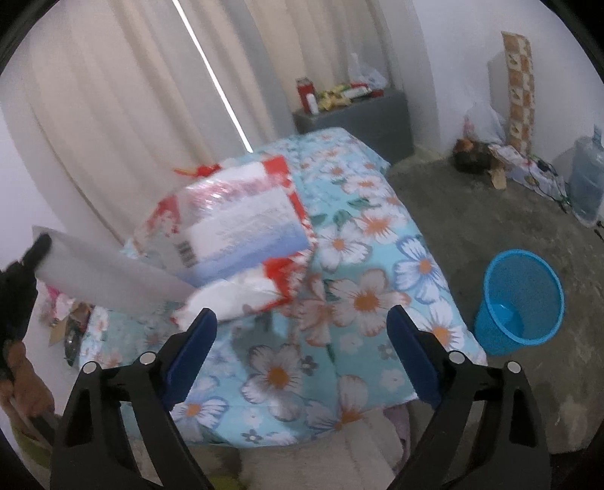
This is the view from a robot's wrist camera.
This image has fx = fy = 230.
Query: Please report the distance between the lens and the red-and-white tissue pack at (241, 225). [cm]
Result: 22.7 cm
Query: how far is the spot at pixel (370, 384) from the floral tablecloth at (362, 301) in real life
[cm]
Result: 7.4 cm
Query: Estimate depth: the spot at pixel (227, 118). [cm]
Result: 102.1 cm
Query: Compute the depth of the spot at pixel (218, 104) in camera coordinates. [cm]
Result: 95.7 cm
